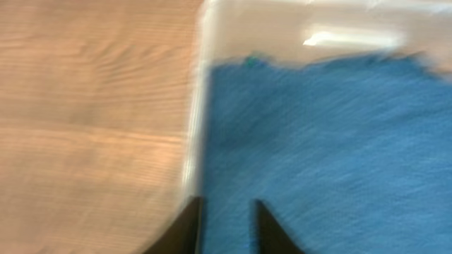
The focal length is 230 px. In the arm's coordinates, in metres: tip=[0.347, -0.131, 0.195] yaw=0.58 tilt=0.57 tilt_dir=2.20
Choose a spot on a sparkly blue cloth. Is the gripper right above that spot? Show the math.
Sparkly blue cloth: at (328, 142)
Where the gripper would land: (231, 172)
Error right in the image ≈ 0.112 m
Error up in the image ≈ 0.036 m
Image right, in the arm's axes = (cos(yaw), sin(yaw)) = (cos(0.58), sin(0.58)) = (0.836, 0.548)
Image up, in the arm's axes = (-sin(yaw), cos(yaw)) = (-0.548, 0.836)
Move = error right × image right + error up × image up = 0.112 × (0.836, 0.548) + 0.036 × (-0.548, 0.836) = (0.074, 0.091) m
Goal = tip + move = (0.347, -0.131) + (0.074, 0.091) = (0.421, -0.040) m
Length of the move = √(0.074² + 0.091²) = 0.117 m
Lined up (within 0.02 m)? 0.117 ≥ 0.02, so no
